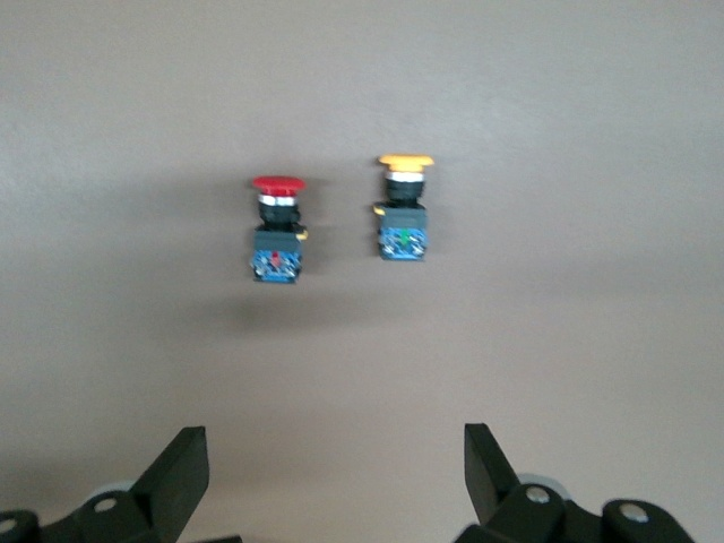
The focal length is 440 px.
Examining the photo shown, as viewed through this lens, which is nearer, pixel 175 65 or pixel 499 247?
pixel 175 65

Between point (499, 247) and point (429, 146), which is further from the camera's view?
point (499, 247)

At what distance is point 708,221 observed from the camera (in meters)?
0.360

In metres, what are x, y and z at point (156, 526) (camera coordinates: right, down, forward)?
(-0.054, 0.066, 0.112)

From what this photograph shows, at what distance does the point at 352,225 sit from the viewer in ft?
1.148

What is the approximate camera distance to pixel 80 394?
376 mm

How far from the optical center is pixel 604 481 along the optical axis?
420 mm

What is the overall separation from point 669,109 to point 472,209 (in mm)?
169

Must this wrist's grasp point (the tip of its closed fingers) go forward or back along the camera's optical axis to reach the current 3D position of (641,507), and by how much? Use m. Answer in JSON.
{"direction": "back", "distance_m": 0.069}

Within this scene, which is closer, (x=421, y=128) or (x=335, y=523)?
(x=421, y=128)

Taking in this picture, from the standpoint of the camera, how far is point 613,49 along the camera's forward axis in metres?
0.324

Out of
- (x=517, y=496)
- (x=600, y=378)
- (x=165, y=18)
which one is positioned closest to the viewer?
(x=517, y=496)

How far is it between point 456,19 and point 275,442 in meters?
0.377

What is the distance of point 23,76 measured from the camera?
31.2cm

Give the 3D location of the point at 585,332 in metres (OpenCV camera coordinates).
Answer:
(0.193, 0.051, 0.380)

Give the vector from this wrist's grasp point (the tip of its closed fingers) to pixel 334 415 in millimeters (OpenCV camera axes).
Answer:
(-16, 67, 227)

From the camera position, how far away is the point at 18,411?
37.7cm

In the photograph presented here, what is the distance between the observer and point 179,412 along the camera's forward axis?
1.259ft

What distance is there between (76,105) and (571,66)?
1.210 feet

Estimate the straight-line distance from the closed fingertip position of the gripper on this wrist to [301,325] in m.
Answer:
0.210

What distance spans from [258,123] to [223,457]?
0.293 metres

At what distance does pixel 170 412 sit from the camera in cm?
38.3

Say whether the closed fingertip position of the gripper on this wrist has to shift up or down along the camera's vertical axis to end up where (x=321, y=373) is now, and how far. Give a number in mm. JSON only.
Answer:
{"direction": "down", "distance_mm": 28}

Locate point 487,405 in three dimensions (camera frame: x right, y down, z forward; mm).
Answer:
(111, 120, 394)

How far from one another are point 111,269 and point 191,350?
0.091 m

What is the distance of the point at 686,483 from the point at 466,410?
9.39 inches

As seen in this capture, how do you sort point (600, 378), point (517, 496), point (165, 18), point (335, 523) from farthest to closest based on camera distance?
point (335, 523), point (600, 378), point (165, 18), point (517, 496)
